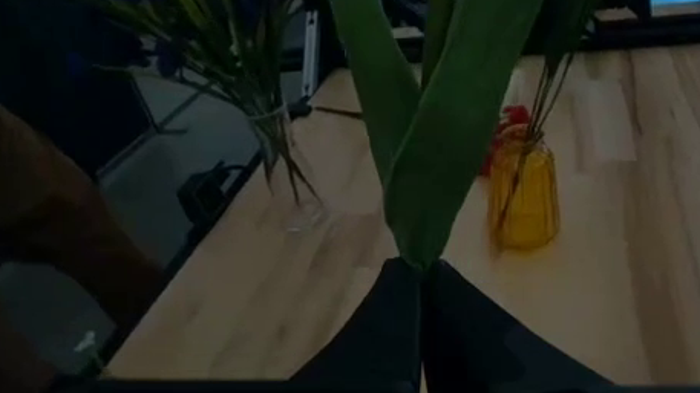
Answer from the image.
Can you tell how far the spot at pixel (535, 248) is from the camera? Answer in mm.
458
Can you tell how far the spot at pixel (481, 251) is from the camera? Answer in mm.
470
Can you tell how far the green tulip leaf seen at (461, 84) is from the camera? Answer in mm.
97
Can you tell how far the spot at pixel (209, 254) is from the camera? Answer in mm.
559
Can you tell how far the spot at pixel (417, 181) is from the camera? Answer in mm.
103
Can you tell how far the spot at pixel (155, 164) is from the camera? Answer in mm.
2727
